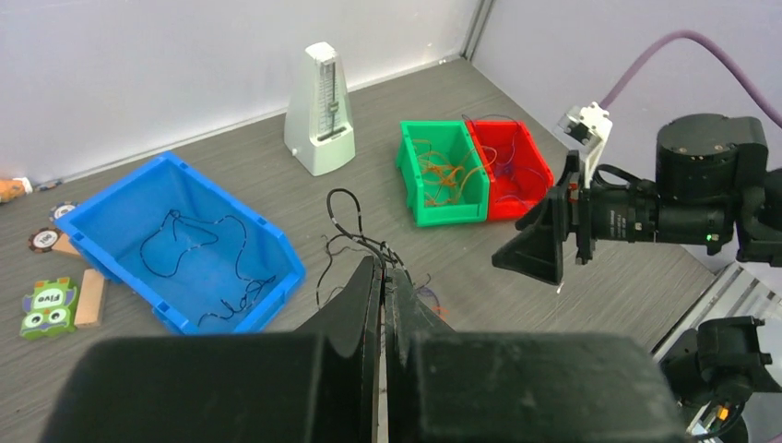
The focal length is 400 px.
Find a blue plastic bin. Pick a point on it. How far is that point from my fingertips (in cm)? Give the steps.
Where the fingertips would meet: pixel (382, 271), depth ~ 14.9 cm
Blue plastic bin: pixel (123, 230), depth ~ 51.5 cm
Ahead = object depth - fingertip depth = 51.5 - 14.9 = 36.6 cm
Right of the fingertips ~ -34.6 cm
Down from the fingertips ~ -0.8 cm
Total distance = sqrt(ahead**2 + right**2 + down**2) = sqrt(36.6**2 + (-34.6)**2 + (-0.8)**2) = 50.4 cm
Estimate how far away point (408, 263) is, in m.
0.619
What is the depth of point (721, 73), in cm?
63.3
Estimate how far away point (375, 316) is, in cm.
9.4
